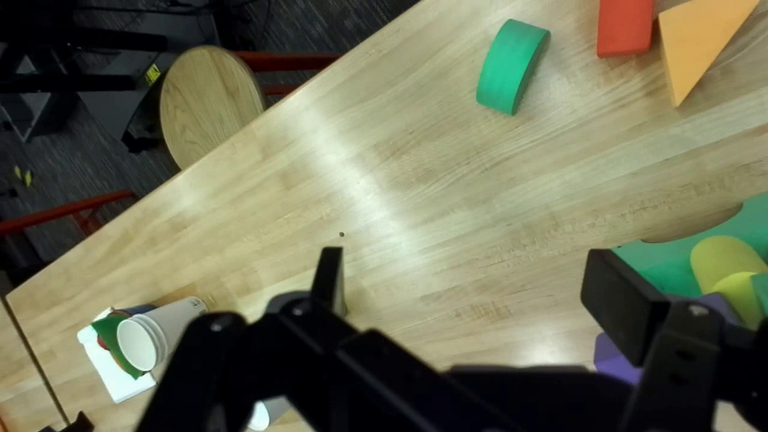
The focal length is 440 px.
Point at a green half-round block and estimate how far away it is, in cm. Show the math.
Location: (521, 41)
Opposite edges: (487, 54), (531, 75)
Size in the image = sqrt((531 - 487)**2 + (75 - 54)**2) = 49 px
Physical size ~ 4.3 cm
Distance from the camera = focal length * physical size / size in the image = 440 * 4.3 / 49 = 38.6 cm
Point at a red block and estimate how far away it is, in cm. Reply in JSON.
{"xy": [625, 20], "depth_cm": 33.7}
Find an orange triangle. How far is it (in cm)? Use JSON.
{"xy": [699, 24], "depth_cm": 32.0}
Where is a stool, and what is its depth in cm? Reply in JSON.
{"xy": [212, 95], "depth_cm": 98.2}
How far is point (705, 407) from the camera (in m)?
0.076
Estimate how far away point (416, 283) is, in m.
0.522
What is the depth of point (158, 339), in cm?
61.5
